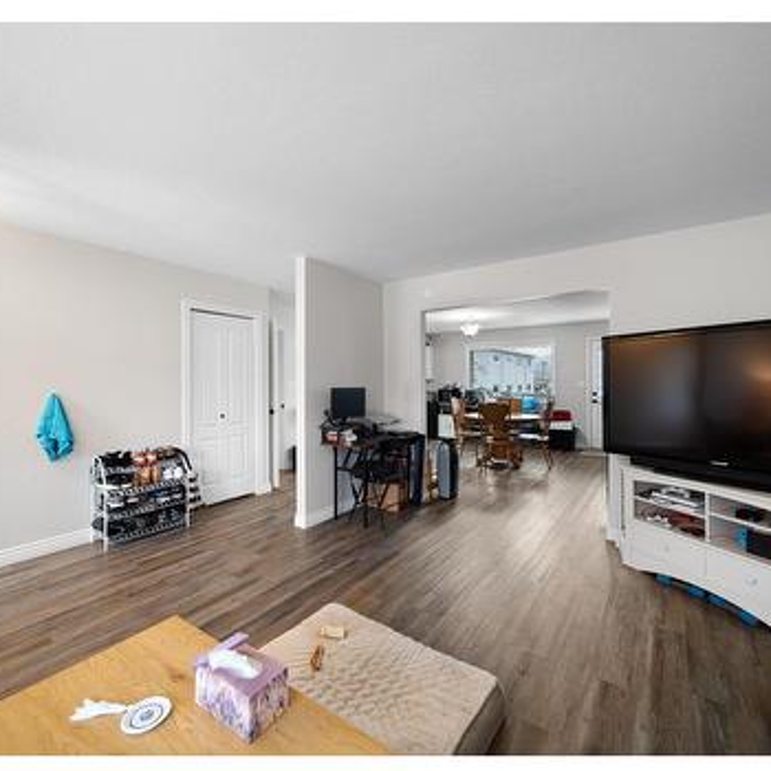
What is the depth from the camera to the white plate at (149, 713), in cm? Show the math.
Opposite edges: (119, 727), (172, 703)
Physical size parallel to the image plane ≈ 15.6 cm
Size in the image = √((172 - 119)² + (727 - 703)²) = 58 px
Focal length ≈ 370 px
Distance from the camera = focal length × physical size / size in the image = 370 × 15.6 / 58 = 99.5 cm
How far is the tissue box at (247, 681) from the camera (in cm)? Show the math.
Opposite edges: (200, 654), (279, 717)
Physical size parallel to the image plane ≈ 26.7 cm
Size in the image = √((279 - 200)² + (717 - 654)²) = 101 px
Distance from the camera = focal length × physical size / size in the image = 370 × 26.7 / 101 = 97.8 cm
